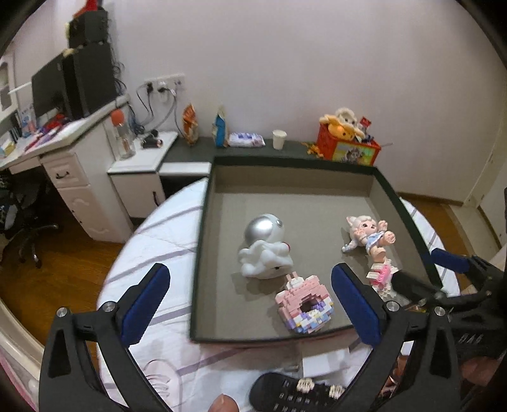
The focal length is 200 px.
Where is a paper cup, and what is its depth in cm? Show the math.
Location: (279, 139)
Opposite edges: (279, 129), (279, 150)
Size in the image = 150 − 129 = 21 px
Actual size ≈ 11.2 cm
Distance = focal length × actual size ÷ size in the image = 200 × 11.2 ÷ 21 = 106.7 cm
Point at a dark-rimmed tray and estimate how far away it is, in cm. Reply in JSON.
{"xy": [200, 254], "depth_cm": 17.5}
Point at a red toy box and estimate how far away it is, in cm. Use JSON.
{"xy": [347, 147], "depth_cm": 87.3}
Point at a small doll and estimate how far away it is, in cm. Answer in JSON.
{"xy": [369, 234], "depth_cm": 20.5}
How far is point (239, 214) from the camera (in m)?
0.27
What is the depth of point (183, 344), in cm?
14.7
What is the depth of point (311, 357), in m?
0.13
